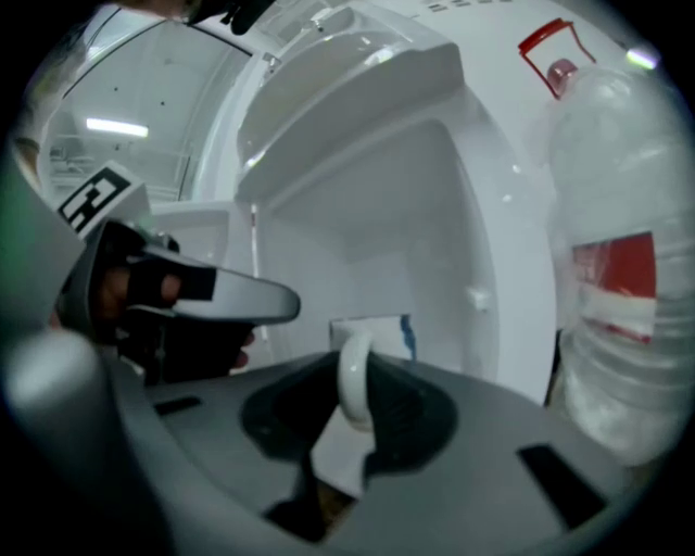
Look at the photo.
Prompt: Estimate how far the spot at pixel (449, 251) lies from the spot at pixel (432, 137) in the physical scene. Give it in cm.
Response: 15.9 centimeters

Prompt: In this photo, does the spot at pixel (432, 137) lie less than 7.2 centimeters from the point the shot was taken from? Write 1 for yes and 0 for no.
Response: 0

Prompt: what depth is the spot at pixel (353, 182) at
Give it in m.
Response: 0.173 meters

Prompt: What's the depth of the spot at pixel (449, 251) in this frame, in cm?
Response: 21.5 centimeters

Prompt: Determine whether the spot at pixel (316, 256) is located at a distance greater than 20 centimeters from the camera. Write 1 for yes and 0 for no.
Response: 1

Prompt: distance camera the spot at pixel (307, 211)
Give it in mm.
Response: 220 millimeters

